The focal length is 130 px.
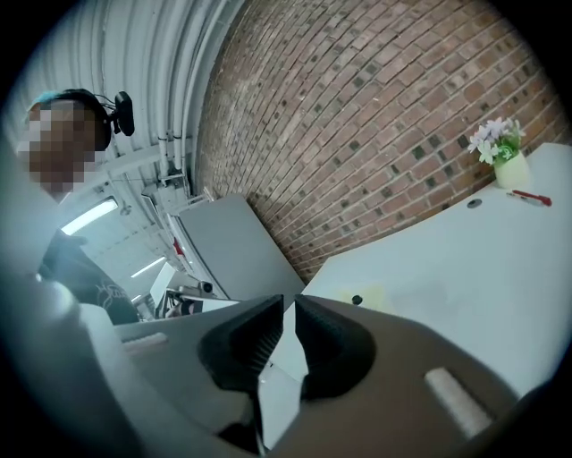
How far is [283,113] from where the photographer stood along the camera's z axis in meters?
0.577

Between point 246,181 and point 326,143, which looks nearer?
point 326,143

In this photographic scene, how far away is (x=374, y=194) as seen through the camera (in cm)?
50.1

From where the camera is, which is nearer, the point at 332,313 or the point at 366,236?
the point at 332,313

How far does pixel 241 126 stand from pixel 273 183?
0.488m

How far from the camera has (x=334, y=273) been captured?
0.572 m

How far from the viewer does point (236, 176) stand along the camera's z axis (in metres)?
1.086

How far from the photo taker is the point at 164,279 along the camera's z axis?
0.571ft

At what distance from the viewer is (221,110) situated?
83.8cm

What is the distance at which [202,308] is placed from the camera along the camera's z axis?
141 mm

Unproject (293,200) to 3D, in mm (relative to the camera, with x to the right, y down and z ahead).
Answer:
(47, -168, 808)

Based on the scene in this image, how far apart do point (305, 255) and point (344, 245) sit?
0.323 meters

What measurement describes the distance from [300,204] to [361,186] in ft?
1.163

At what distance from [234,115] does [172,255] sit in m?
4.538

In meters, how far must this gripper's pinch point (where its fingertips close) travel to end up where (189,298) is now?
0.147

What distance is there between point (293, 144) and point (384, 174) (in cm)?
45.9

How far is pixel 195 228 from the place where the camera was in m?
0.730

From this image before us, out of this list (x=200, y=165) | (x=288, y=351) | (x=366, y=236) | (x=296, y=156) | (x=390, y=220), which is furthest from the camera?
(x=200, y=165)

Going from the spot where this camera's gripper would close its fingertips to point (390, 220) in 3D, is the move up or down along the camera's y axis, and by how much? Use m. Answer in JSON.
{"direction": "up", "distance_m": 0.088}

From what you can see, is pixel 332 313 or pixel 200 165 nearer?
pixel 332 313

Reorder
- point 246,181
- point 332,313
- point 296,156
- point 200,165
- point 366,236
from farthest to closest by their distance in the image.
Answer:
point 200,165 → point 246,181 → point 296,156 → point 366,236 → point 332,313

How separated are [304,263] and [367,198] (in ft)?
2.144

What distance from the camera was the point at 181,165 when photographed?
142.1 centimetres

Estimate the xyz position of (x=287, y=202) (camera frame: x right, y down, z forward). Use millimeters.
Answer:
(10, -165, 846)

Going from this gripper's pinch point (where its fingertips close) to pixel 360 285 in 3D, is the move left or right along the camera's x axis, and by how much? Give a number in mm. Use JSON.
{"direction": "right", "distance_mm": 250}

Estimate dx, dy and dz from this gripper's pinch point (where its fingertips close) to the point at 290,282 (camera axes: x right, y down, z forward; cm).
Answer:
(3.8, 33.9, 83.6)

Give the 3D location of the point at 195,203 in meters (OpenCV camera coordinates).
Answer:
(-1.046, -0.289, 1.378)
